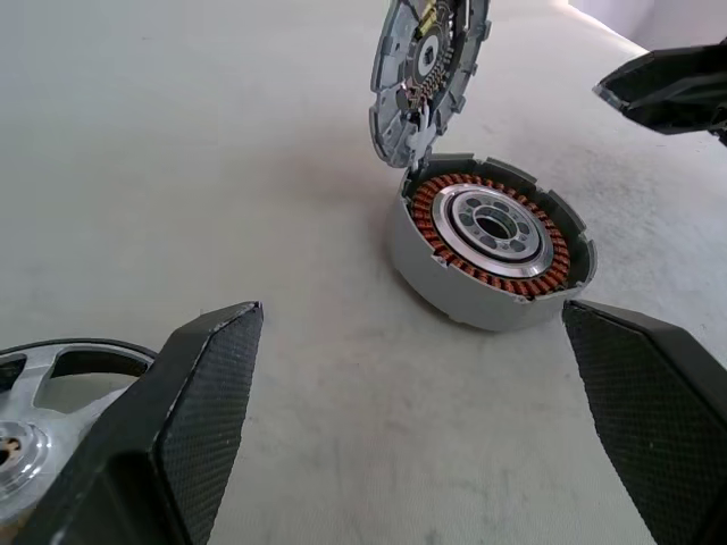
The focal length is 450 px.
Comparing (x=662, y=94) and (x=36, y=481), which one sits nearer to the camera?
(x=36, y=481)

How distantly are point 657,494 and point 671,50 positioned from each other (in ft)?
0.80

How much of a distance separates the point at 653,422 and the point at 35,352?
14.9 cm

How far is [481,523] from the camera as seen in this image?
0.14 m

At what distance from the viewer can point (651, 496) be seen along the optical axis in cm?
7.1

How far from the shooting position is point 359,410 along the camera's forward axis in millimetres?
161

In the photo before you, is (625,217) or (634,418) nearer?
(634,418)

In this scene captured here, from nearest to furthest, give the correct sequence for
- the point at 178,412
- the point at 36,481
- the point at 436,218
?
the point at 178,412, the point at 36,481, the point at 436,218

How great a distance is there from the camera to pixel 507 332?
0.669 ft

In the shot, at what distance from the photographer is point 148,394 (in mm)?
63

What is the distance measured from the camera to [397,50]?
157 millimetres

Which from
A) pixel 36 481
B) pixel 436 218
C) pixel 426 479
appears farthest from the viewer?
pixel 436 218

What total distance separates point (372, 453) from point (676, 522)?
99 millimetres

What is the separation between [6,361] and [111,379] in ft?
0.10

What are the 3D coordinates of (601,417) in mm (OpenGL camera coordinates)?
(47, -29, -88)

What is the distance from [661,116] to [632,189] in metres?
0.11

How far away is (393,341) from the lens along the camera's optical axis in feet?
0.60

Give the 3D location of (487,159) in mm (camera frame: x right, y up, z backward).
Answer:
(66, 61, -236)

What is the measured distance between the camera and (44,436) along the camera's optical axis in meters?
0.10

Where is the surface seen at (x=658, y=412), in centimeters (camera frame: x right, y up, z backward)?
(4.7, -2.2, -7.0)

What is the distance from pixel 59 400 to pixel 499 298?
155mm

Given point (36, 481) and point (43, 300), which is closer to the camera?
point (36, 481)

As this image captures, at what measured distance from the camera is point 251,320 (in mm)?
97
